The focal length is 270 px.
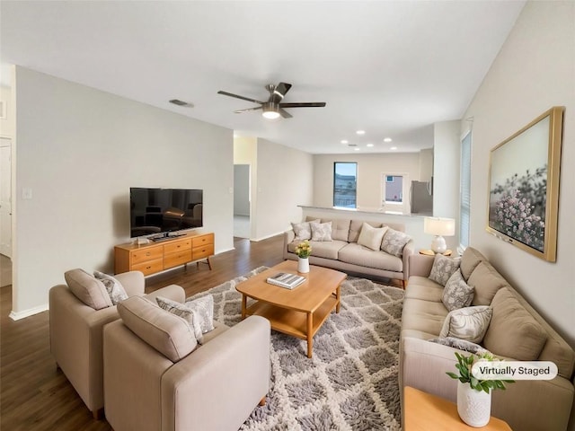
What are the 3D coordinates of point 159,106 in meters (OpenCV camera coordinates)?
(-1.98, -1.69, 4.15)

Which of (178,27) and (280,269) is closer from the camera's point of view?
(178,27)

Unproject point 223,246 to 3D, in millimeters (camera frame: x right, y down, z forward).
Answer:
(-1367, 660, 5707)

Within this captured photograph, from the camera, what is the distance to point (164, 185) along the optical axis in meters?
4.41

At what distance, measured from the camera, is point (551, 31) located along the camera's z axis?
58.3 inches

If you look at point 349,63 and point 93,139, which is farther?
point 93,139

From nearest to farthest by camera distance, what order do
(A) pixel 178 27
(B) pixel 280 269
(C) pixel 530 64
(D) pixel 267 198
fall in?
(C) pixel 530 64 → (A) pixel 178 27 → (B) pixel 280 269 → (D) pixel 267 198

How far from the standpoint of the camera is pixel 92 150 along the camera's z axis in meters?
3.42

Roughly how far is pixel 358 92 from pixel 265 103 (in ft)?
3.93

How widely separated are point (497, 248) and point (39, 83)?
494 centimetres

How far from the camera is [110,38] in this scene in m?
2.26

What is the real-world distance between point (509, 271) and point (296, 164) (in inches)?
283

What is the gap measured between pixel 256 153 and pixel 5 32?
475 centimetres

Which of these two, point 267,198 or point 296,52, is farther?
point 267,198

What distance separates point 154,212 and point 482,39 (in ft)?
13.7

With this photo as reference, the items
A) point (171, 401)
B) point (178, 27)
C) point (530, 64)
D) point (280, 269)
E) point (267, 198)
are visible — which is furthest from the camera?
point (267, 198)

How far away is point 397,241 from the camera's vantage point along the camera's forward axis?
13.3 ft

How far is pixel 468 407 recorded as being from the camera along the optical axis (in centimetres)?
113

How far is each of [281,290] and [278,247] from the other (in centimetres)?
359

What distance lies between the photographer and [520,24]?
187cm

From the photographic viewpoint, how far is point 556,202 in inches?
54.4

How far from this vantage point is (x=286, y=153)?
320 inches

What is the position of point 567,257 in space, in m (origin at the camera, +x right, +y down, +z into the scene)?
(1.35, 0.20, 1.29)
